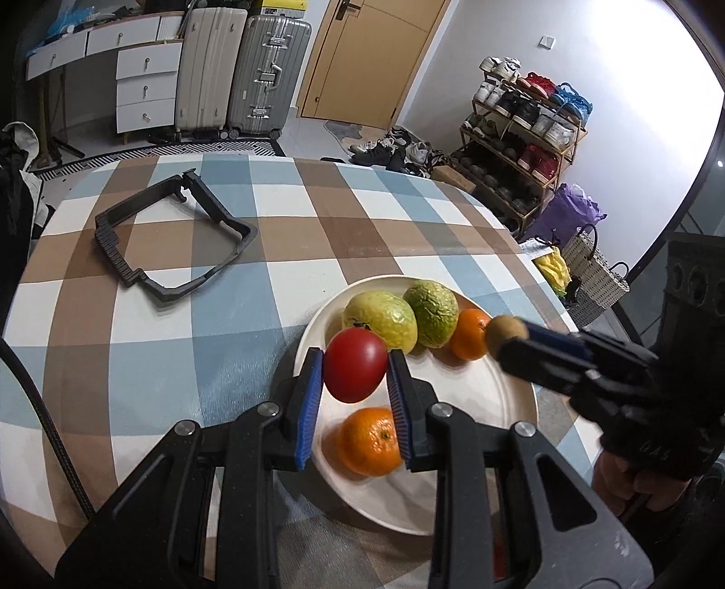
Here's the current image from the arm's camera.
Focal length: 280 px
Input: Along the viewing direction, how far away is the wrinkled green fruit seen at (430, 305)? Report lengths in meters.
Output: About 0.193 metres.
Input: Find a checked tablecloth. Give the pixel, then the depth in meters.
Output: (180, 340), 0.159 metres
Input: Which one is deeper in the image, the spot at pixel (288, 132) or the spot at pixel (419, 342)?
Output: The spot at pixel (288, 132).
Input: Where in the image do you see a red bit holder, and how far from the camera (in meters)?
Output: Not visible.
Input: At which pixel can you see a cream plate, and how far away, in meters?
Output: (497, 407), 0.198 metres
Input: If I'm looking through this camera, how far away is the yellow-green fruit seen at (385, 319)? Report lengths in meters.
Output: About 0.168 metres.
Input: camera to the spot at pixel (354, 143) distance pls
Report lengths in meters.
Output: About 1.759 metres.
